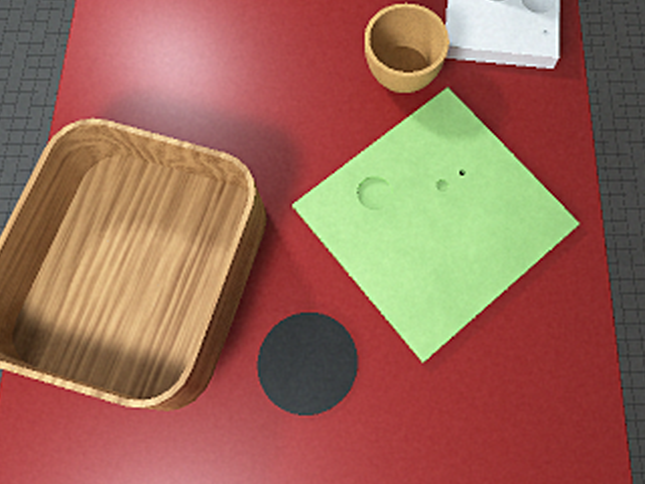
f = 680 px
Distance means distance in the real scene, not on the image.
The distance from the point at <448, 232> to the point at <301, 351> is 7 inches.
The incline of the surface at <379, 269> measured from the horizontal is 0°.
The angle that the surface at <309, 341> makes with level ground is 0°.
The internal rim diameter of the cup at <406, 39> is 3 inches.
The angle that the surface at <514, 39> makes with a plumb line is 90°.
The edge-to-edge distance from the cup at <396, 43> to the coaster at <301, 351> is 10 inches.
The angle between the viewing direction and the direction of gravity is 16°.
